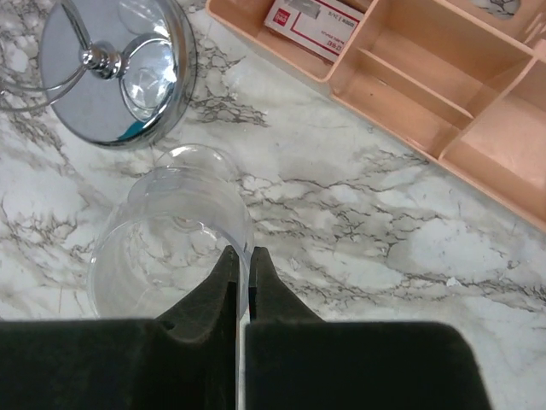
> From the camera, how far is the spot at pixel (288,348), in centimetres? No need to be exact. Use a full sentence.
In this image, the depth of the spot at pixel (288,348) is roughly 3 centimetres.
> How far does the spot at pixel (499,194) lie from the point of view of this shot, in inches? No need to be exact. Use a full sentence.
The camera sees the spot at pixel (499,194) at a depth of 9 inches.
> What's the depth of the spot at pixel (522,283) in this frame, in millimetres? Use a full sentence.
The range from the camera to the spot at pixel (522,283) is 274 millimetres.
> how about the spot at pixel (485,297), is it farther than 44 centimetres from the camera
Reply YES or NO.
NO
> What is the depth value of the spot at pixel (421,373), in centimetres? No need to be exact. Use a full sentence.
The distance from the camera to the spot at pixel (421,373) is 3 centimetres.
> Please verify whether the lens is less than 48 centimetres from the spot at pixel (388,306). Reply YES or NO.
YES
